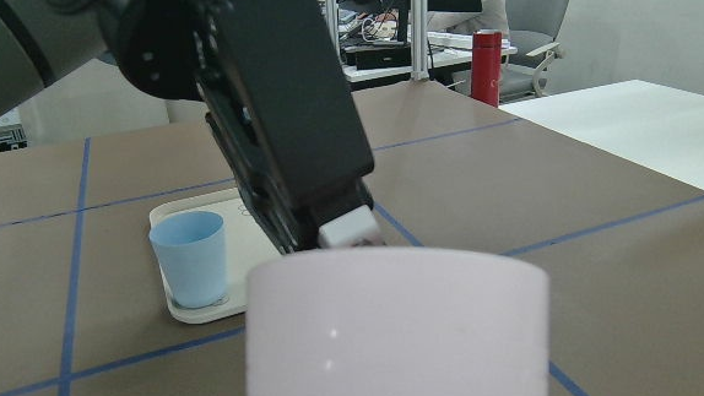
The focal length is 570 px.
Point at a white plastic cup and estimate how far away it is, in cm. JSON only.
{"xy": [397, 380], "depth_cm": 11.1}
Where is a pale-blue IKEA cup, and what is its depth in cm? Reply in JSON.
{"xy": [201, 249], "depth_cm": 57.5}
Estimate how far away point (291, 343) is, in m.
0.12
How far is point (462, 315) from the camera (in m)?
0.11
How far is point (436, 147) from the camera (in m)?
0.98
